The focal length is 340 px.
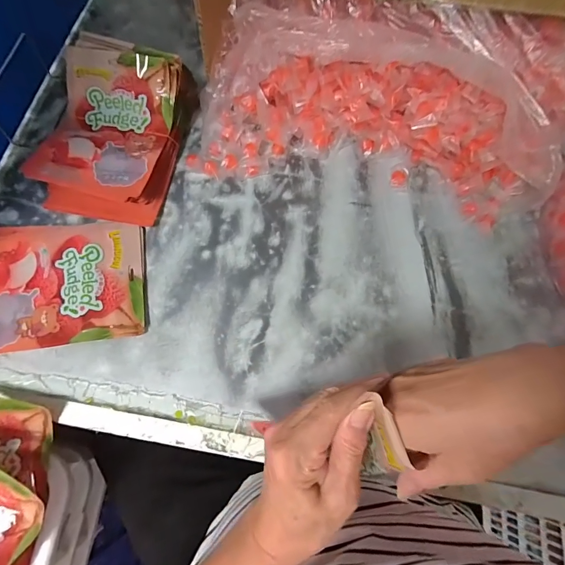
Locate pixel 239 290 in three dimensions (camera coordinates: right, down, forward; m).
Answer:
(-0.058, 0.011, 0.458)

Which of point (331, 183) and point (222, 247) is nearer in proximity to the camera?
point (222, 247)

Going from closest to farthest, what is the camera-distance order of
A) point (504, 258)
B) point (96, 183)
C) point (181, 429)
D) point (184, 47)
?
point (181, 429), point (96, 183), point (504, 258), point (184, 47)

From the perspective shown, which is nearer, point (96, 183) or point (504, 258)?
point (96, 183)

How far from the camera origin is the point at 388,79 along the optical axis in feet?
1.60

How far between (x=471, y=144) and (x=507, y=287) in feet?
0.71

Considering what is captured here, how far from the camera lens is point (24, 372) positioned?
0.40 m

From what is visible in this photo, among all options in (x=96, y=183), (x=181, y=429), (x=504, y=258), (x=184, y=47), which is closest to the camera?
(x=181, y=429)

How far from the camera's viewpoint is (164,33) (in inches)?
24.06

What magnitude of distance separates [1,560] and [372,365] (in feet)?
1.48

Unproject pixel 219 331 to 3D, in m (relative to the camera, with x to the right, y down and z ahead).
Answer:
(-0.080, 0.063, 0.437)

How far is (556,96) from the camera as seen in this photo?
47.1 cm

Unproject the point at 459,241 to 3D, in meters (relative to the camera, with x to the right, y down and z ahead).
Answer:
(0.259, -0.060, 0.513)

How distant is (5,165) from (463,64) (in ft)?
2.18

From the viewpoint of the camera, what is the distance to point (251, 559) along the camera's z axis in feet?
0.75

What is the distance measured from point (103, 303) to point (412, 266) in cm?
41.4

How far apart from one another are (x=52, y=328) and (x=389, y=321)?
42.7 cm

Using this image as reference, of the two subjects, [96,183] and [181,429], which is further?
[96,183]

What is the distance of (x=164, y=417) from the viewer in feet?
1.30

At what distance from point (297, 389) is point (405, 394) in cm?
21.1

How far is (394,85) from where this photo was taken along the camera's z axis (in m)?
0.50

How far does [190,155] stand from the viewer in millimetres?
522

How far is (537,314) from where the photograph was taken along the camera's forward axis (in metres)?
0.48
